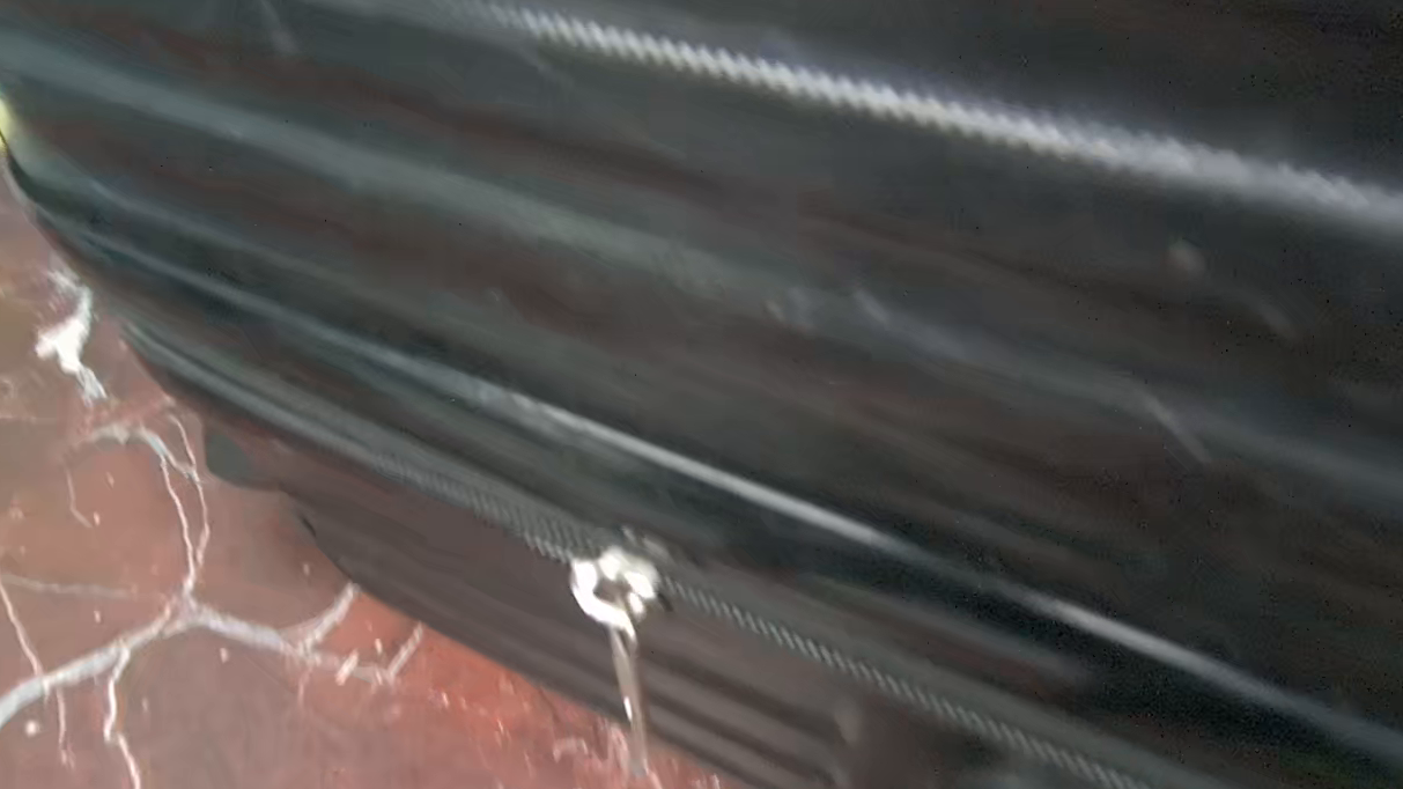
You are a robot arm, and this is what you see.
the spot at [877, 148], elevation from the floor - 175 millimeters.
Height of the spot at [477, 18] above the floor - 180 millimeters.
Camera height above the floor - 208 millimeters.
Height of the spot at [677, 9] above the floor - 183 millimeters.
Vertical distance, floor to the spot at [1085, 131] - 179 millimeters.
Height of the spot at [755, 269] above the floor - 162 millimeters.
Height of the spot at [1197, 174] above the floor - 177 millimeters.
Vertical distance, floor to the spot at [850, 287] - 162 millimeters.
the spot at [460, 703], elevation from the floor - 0 millimeters.
